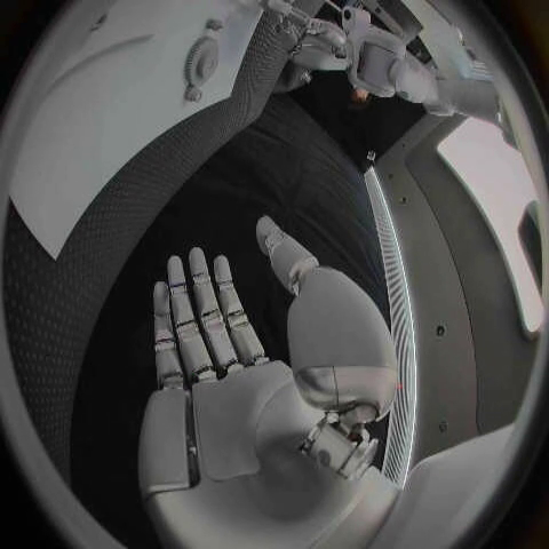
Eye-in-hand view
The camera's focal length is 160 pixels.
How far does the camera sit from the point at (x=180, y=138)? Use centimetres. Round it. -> approximately 21 centimetres
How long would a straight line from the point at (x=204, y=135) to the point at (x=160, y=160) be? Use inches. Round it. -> approximately 6 inches
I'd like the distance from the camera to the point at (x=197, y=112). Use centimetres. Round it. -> approximately 20 centimetres
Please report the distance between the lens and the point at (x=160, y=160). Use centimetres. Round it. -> approximately 19 centimetres
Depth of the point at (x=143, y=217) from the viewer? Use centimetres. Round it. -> approximately 22 centimetres
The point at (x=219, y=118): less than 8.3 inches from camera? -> no
